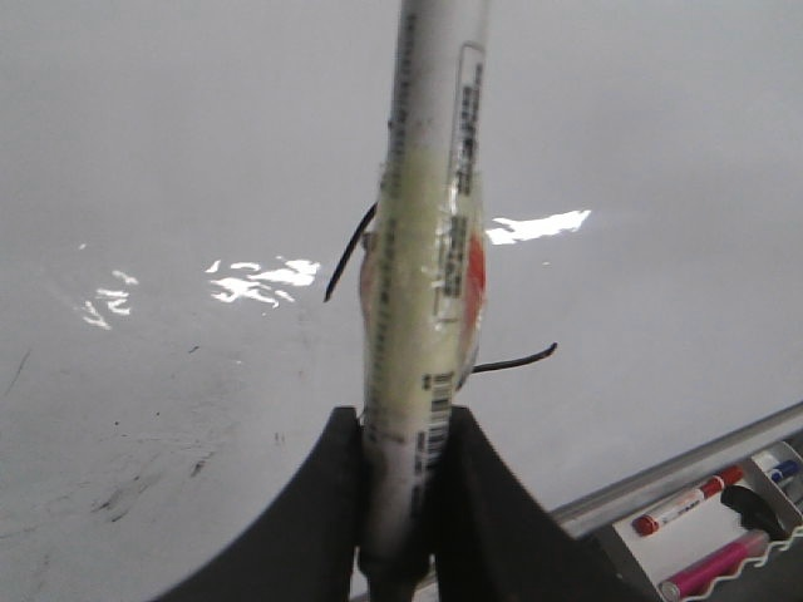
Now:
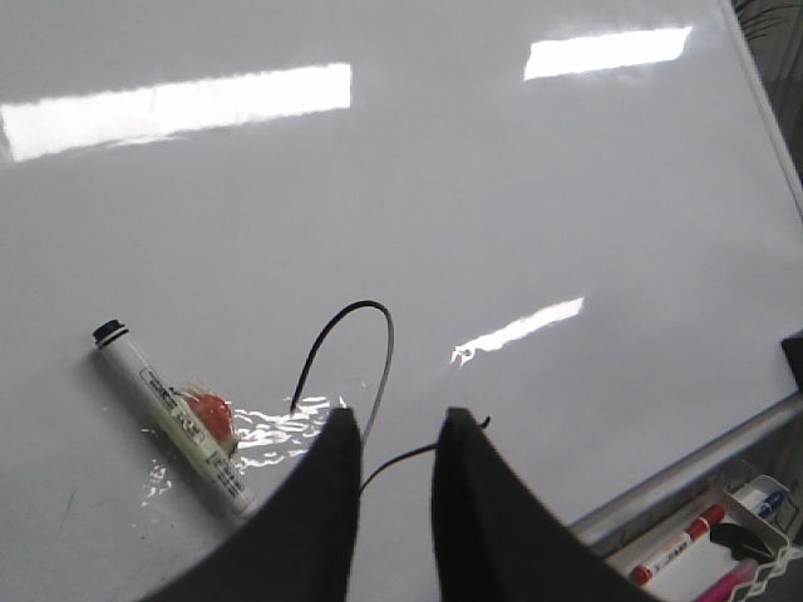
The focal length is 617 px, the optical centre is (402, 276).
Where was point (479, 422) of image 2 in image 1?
[546, 348]
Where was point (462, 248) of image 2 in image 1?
[571, 131]
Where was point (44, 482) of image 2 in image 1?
out of view
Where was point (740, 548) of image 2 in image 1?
[752, 517]
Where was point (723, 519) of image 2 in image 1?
[738, 482]
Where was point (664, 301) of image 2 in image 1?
[772, 244]
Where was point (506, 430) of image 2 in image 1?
[573, 364]
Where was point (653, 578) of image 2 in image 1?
[659, 531]
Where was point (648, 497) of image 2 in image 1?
[702, 461]
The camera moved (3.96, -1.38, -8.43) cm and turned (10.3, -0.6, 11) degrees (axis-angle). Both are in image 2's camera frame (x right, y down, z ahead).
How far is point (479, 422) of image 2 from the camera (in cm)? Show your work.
Same point in image 1: (546, 348)
Lens distortion: small
With the camera's turn undone = (546, 348) rotated by (-10.3, 0.6, -11) degrees = (580, 433)
Disparity in x = 580 − 479 = 101 px
Pixels from centre = 580 − 402 = 178 px
Depth = (focal length × move right − pixels from centre × move ahead) / disparity = (617 × 3.96 − 178 × (-8.43)) / 101 = (2443.32 − (-1500.54)) / 101 = 3943.86 / 101 = 39.0 cm
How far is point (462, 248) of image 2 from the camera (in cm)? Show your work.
Same point in image 1: (571, 131)
Lens distortion: small
With the camera's turn undone = (571, 131) rotated by (-10.3, 0.6, -11) degrees = (553, 214)
Disparity in x = 553 − 462 = 91 px
Pixels from centre = 553 − 402 = 151 px
Depth = (focal length × move right − pixels from centre × move ahead) / disparity = (617 × 3.96 − 151 × (-8.43)) / 91 = (2443.32 − (-1272.93)) / 91 = 3716.25 / 91 = 40.8 cm
